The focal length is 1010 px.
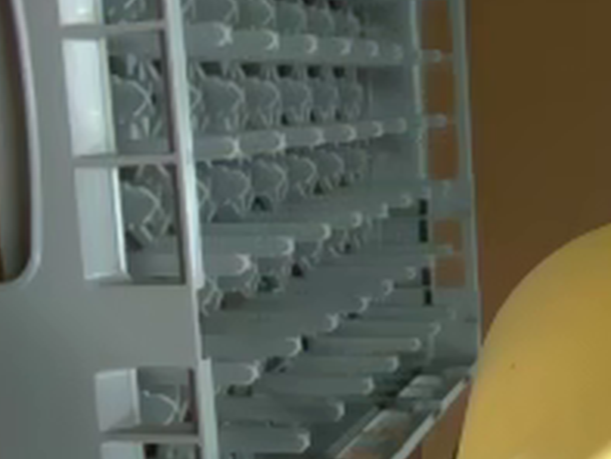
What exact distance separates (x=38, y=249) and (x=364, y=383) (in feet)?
0.83

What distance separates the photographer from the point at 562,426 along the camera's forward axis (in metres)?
0.08

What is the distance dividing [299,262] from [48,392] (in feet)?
0.89

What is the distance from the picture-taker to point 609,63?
90.9 cm

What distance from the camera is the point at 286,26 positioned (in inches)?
26.66

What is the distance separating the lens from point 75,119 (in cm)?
41.6

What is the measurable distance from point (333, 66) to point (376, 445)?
10.75 inches

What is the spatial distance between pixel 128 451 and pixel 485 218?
1.922 ft

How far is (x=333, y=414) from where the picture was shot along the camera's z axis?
22.41 inches

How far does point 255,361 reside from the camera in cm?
51.8

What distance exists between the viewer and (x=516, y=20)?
3.066 ft

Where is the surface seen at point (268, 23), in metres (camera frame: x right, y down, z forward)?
(-0.021, -0.130, 0.639)

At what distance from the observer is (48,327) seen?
1.416ft

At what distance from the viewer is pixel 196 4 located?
1.908 ft

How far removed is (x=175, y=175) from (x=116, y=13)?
71 mm

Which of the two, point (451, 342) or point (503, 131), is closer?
point (451, 342)

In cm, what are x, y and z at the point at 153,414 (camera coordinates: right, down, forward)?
(-6.0, 7.6, 42.9)

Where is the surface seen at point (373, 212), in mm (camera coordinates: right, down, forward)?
(51, -12, 721)

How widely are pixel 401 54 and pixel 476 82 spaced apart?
162mm
